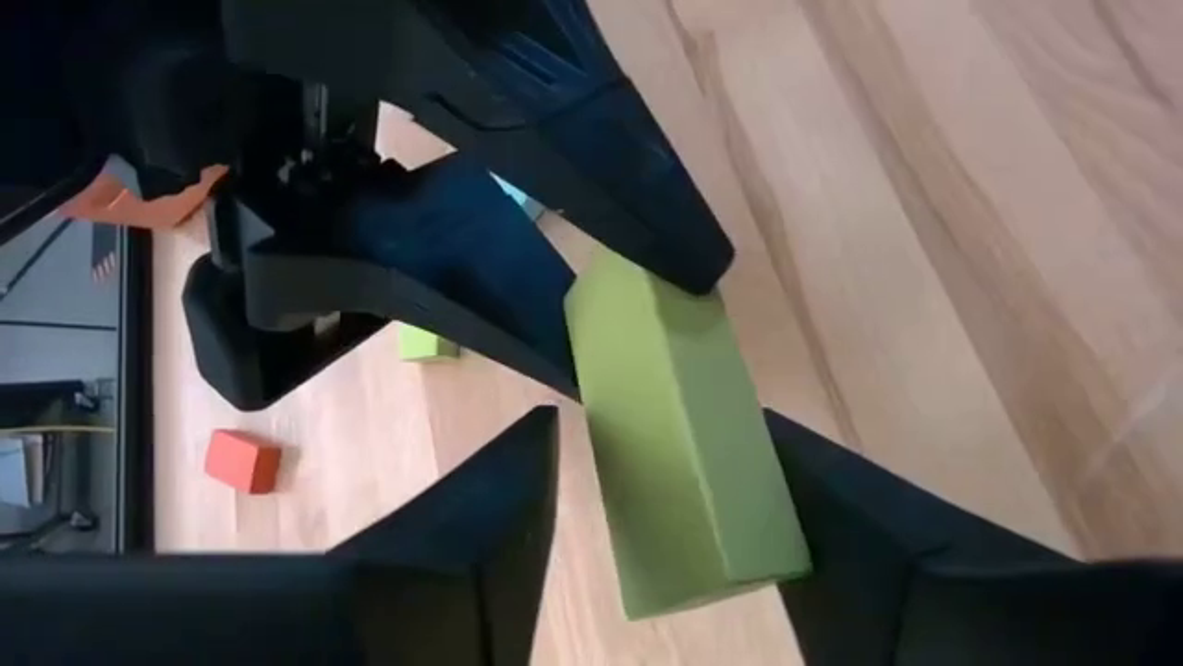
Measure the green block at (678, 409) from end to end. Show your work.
Physical span ≈ 4.6 cm
Endpoints: (648, 272), (720, 597)
Span in pixels = √((720 − 648)² + (597 − 272)²) = 333 px
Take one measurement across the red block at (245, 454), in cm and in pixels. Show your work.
Physical span ≈ 3.4 cm
Endpoints: (234, 488), (252, 435)
Span in pixels = √((252 − 234)² + (488 − 435)²) = 56 px
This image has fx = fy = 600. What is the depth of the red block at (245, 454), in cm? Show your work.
Distance = focal length × physical span ÷ span in pixels = 600 × 3.4 ÷ 56 = 36.4 cm
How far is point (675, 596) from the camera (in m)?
0.079
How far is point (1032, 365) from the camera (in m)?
0.175
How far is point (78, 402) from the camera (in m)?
2.586
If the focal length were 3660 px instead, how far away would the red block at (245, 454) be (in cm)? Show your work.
Distance = focal length × physical span ÷ span in pixels = 3660 × 3.4 ÷ 56 = 222.2 cm
